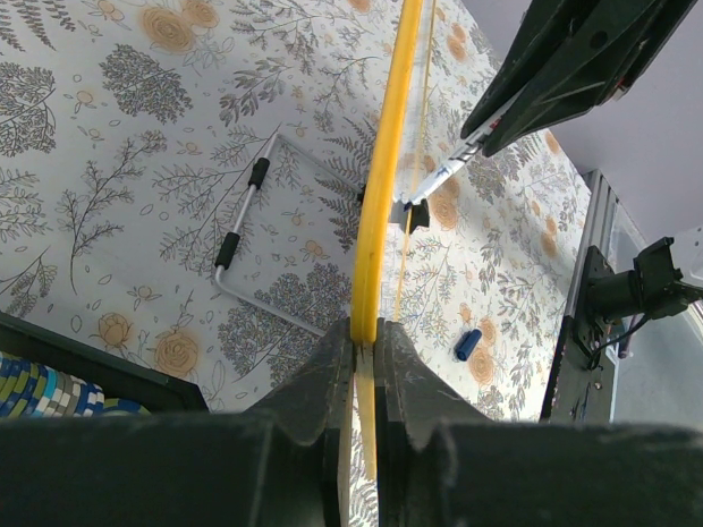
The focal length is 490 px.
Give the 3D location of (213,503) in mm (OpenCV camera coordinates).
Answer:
(-9, 15, 31)

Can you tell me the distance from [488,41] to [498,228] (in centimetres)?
34.3

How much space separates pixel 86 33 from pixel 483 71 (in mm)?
545

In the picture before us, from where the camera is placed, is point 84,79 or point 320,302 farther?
point 320,302

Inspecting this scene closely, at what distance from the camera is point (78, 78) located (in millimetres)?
329

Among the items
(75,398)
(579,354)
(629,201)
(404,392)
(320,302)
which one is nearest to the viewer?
(404,392)

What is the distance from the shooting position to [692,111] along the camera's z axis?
2.497 feet

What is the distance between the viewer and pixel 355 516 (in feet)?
1.120

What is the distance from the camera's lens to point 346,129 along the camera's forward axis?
480mm

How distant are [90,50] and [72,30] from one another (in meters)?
0.016

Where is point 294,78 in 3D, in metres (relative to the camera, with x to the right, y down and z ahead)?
(-0.052, -0.171, 0.455)

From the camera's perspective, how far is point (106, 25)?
354 millimetres

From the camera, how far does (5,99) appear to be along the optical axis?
0.978 feet

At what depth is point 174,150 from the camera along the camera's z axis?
356mm

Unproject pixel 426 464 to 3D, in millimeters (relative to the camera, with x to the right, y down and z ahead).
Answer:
(5, 13, 32)

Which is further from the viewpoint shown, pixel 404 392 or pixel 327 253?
pixel 327 253

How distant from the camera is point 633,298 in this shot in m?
0.638

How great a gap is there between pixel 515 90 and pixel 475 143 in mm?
36

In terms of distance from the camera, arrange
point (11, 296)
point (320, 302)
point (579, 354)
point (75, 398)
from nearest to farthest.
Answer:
1. point (75, 398)
2. point (11, 296)
3. point (320, 302)
4. point (579, 354)

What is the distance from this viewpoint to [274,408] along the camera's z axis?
80mm

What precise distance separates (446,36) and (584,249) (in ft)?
1.251

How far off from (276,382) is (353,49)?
0.367 metres
